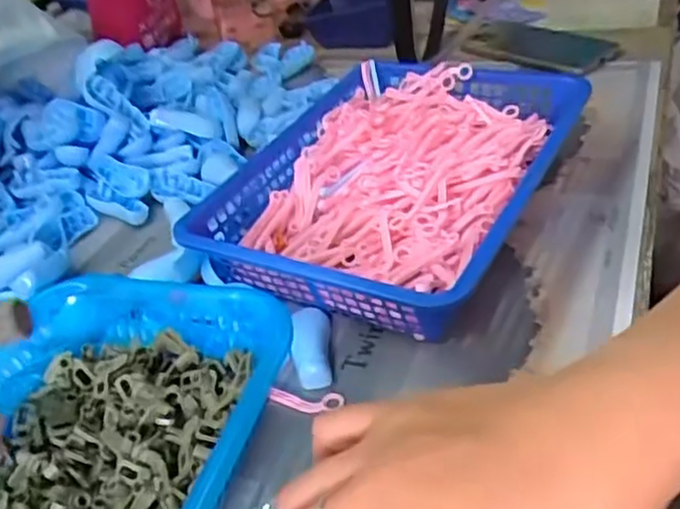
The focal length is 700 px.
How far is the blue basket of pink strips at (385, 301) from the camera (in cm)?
51.8
